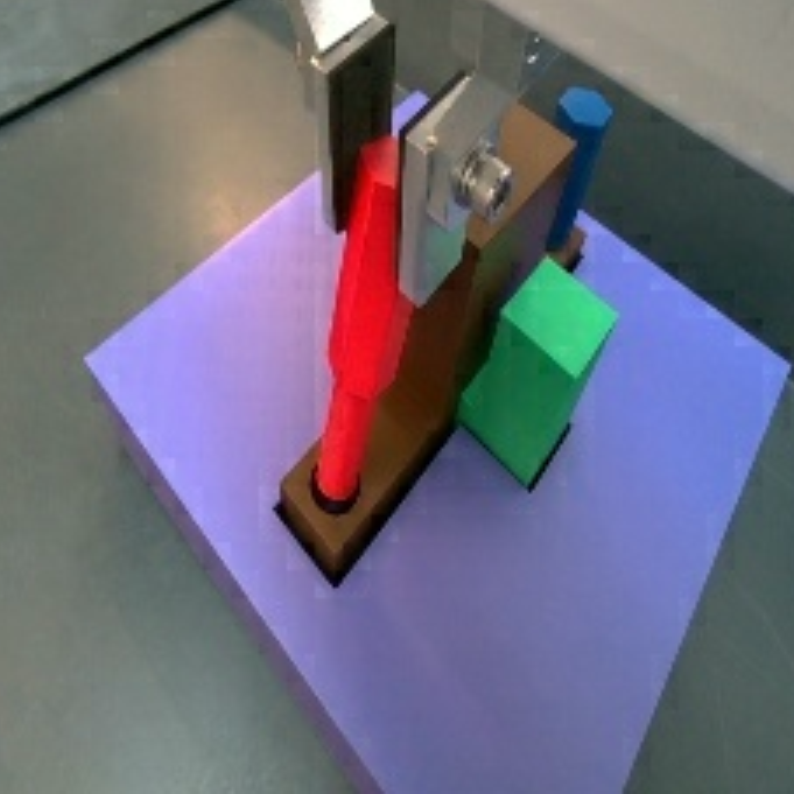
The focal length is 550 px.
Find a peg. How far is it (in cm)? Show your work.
Pixel: (362, 337)
Endpoints: (335, 321), (408, 331)
Size in pixels = sqrt((408 - 335)^2 + (331 - 321)^2) = 74 px
Physical size ≈ 2.2 cm
Depth = focal length * physical size / size in pixels = 550 * 2.2 / 74 = 16.4 cm
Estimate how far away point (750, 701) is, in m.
0.235
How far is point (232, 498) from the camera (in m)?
0.208
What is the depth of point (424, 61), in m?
0.421
